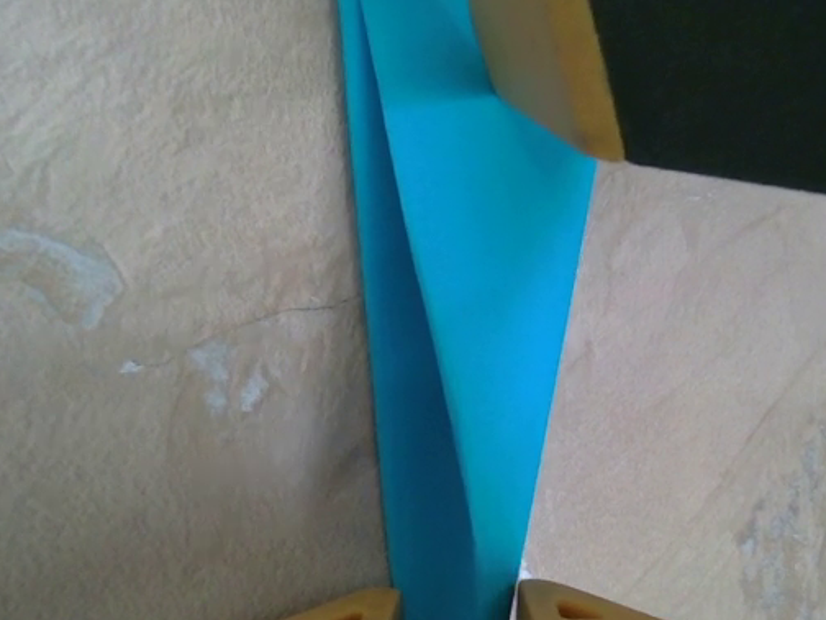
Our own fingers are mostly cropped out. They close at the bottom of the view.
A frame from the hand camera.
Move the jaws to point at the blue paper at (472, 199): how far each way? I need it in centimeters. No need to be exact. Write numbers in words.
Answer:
Right: zero centimetres, then up: five centimetres.
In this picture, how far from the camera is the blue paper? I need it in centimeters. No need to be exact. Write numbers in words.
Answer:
Ten centimetres.
